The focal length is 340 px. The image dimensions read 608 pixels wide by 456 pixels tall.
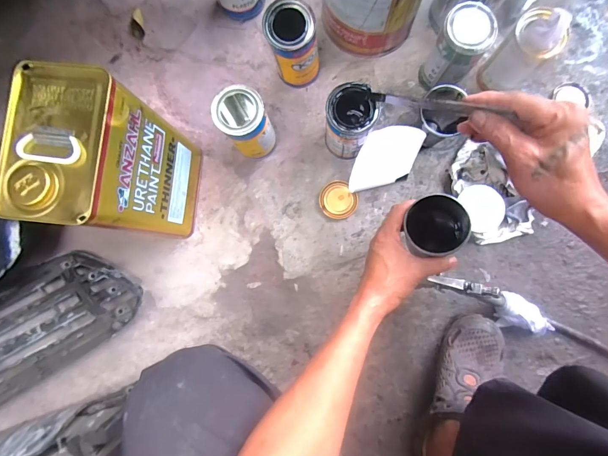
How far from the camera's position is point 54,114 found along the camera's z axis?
1.219 feet

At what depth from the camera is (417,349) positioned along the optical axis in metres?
0.56

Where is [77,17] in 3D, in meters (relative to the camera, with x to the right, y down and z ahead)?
(-0.407, -0.380, 0.636)

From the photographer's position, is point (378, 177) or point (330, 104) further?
point (378, 177)

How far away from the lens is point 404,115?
58.3 centimetres

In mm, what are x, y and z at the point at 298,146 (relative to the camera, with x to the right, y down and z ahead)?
(-9, -145, 600)

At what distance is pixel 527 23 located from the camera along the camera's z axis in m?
0.45

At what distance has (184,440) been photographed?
309 mm

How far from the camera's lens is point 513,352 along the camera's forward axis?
1.835 ft

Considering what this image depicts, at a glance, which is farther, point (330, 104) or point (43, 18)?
point (43, 18)

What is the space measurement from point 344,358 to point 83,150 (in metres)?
0.35

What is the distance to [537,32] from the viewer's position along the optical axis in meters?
0.43

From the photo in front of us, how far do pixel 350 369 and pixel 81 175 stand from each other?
1.122 ft

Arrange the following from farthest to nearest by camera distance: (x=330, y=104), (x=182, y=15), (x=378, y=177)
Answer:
1. (x=182, y=15)
2. (x=378, y=177)
3. (x=330, y=104)

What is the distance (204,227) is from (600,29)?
0.78 m

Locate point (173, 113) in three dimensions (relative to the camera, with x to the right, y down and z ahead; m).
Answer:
(-0.231, -0.204, 0.617)

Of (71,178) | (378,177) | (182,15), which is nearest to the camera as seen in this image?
(71,178)

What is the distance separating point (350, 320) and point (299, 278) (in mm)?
213

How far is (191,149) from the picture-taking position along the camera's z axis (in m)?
0.58

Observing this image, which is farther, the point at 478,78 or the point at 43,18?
the point at 43,18

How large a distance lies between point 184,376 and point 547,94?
70.3 centimetres

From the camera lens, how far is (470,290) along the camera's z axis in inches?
17.96

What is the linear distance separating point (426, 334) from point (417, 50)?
0.50 m
